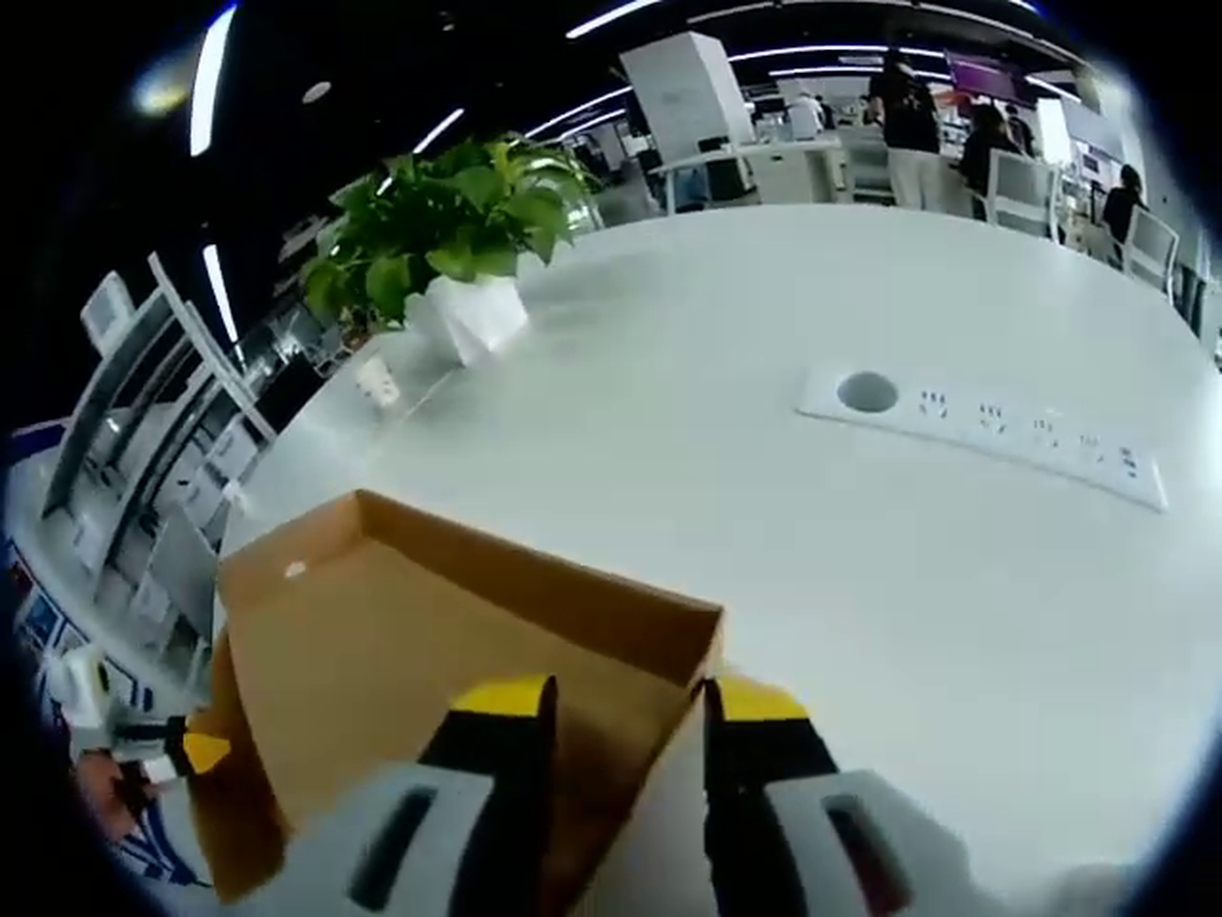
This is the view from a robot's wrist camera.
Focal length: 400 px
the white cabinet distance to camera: 192 cm.
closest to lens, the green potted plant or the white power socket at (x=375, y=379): The green potted plant.
